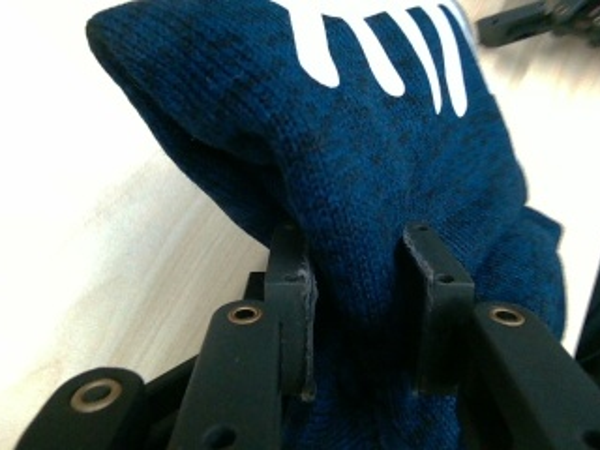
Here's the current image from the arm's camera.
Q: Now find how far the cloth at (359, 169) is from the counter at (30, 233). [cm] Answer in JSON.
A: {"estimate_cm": 16.8}
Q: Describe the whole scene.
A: Two dark gripper jaws reach in from the bottom of the view, with a piece of dark blue knitted fabric bunched between them. The fabric has white finger-like shapes on it, and beneath it is a pale surface with a wood-like grain. Part of another black mechanical object shows in the top right corner.
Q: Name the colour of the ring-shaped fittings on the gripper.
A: Brass or bronze
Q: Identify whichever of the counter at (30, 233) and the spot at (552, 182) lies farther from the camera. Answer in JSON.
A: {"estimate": "spot at (552, 182)"}
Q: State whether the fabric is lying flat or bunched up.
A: It is bunched up between the gripper jaws.
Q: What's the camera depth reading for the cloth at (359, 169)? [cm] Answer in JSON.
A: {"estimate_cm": 8.6}
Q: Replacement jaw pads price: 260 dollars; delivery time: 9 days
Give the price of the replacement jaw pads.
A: 260 dollars
